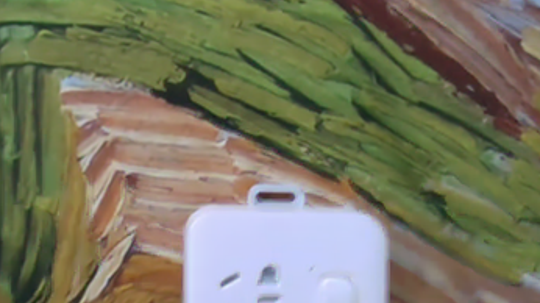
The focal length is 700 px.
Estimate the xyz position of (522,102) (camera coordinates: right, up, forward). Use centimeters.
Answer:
(10.3, 2.0, 30.0)

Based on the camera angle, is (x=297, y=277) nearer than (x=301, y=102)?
Yes

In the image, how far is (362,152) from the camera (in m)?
0.289

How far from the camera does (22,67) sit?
0.274m

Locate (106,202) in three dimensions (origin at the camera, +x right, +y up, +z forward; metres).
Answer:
(-0.065, -0.020, 0.278)

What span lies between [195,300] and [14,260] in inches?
3.04

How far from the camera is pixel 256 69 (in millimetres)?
285

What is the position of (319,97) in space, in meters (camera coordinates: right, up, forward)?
(0.020, 0.022, 0.287)

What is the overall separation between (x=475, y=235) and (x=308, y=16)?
113 millimetres

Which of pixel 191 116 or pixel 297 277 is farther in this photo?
pixel 191 116

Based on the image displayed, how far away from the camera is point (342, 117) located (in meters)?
0.288

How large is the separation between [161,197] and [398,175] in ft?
0.318

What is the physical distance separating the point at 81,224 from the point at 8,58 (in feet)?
0.234

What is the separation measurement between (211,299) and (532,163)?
145 mm

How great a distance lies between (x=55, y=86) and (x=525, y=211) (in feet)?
0.649

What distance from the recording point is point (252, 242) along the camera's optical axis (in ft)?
0.846

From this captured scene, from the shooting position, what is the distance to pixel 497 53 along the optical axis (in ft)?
0.980

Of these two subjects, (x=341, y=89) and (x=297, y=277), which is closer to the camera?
(x=297, y=277)

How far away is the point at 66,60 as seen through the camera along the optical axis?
0.276 meters

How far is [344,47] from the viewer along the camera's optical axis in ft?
0.950

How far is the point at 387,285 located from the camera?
0.877 ft
